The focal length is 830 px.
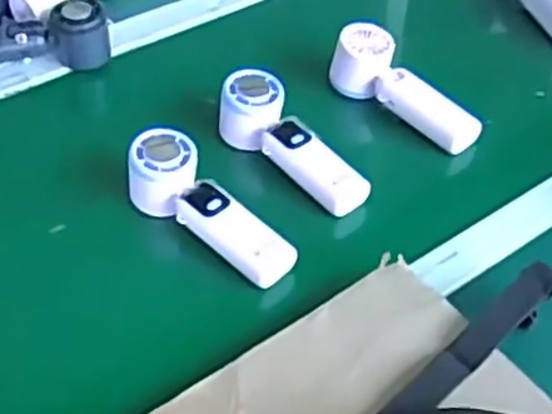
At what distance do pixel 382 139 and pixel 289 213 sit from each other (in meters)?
0.159

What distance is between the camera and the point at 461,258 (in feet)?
2.265

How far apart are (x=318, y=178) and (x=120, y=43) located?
11.74 inches

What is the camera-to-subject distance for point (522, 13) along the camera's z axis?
981 millimetres

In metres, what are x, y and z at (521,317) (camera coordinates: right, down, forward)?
(0.180, 0.081, 0.611)

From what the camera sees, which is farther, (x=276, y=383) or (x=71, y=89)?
(x=71, y=89)

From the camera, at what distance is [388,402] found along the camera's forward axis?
0.567 metres

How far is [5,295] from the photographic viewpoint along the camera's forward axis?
2.836 ft

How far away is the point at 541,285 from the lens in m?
0.619

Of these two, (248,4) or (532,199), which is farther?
(248,4)

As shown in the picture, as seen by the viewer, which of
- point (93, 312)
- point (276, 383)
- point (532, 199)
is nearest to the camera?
point (276, 383)

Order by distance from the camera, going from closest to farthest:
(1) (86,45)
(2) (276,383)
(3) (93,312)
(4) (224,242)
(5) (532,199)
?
(2) (276,383) < (4) (224,242) < (5) (532,199) < (1) (86,45) < (3) (93,312)

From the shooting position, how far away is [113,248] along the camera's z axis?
908 millimetres

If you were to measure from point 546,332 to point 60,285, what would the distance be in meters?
0.511

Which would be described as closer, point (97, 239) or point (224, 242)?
point (224, 242)

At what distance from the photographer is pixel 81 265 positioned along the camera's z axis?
2.954 ft

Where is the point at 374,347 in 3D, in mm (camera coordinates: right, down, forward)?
(70, 100, 591)

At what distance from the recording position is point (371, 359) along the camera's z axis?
0.586 m

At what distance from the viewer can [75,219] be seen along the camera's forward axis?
0.892 metres

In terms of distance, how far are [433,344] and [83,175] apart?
45.1 cm

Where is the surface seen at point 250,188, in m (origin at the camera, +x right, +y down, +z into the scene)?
(-0.023, -0.017, 0.771)

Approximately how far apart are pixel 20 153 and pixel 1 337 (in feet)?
0.643

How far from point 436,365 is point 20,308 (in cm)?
48.3
